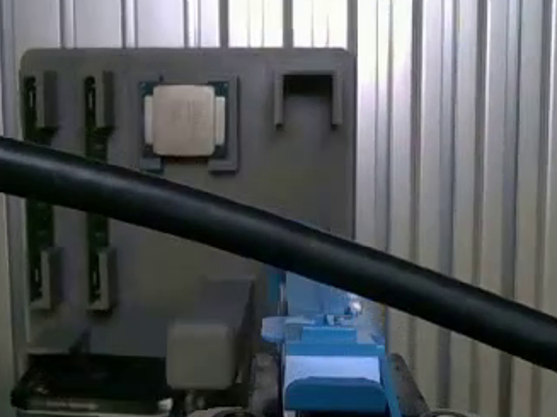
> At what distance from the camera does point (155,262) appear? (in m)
Somewhere near 0.425 meters.
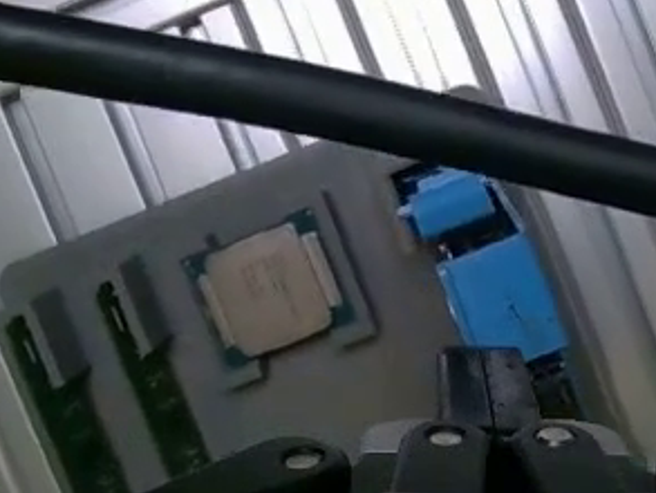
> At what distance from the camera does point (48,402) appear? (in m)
Somewhere near 0.346 meters.
